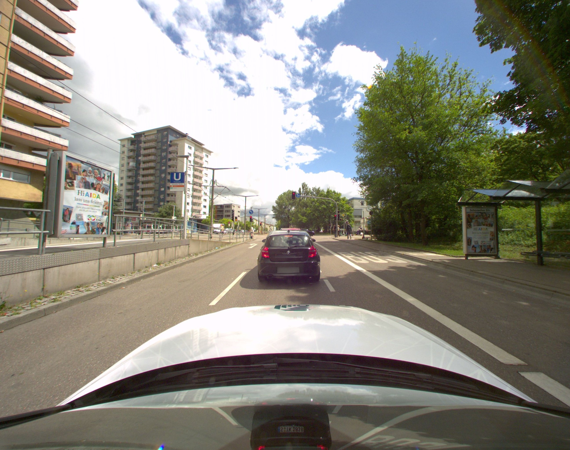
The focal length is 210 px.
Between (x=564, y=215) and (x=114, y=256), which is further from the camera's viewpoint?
(x=564, y=215)

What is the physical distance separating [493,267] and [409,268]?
98.3 inches

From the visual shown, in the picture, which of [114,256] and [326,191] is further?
[326,191]

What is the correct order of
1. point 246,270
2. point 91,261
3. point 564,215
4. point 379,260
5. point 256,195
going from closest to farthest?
point 91,261, point 246,270, point 379,260, point 564,215, point 256,195

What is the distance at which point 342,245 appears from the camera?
17.5 meters

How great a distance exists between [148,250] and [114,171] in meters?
2.70

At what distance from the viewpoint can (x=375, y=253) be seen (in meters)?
12.0

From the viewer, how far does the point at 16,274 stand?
12.4 feet

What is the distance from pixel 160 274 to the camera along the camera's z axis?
22.7ft

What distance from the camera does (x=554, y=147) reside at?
8526mm

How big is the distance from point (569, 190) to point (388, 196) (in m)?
10.0

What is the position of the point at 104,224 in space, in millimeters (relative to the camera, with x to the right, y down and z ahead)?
(-4944, 5, 5703)

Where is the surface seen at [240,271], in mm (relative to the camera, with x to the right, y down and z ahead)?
(-1664, 1609, 7340)

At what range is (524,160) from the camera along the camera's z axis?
70.2 ft

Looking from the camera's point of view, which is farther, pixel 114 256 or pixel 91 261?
pixel 114 256

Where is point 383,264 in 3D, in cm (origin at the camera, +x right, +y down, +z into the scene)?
(369, 157, 835)

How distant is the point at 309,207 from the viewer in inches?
2358

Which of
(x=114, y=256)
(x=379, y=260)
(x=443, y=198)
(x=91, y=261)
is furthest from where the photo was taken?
(x=443, y=198)

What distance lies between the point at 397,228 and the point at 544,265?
1272cm

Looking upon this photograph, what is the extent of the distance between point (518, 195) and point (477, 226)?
1.83 meters

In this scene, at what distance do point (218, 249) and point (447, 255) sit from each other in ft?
40.1

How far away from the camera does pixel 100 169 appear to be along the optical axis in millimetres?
5556

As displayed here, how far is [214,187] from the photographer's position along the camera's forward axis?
29137 millimetres
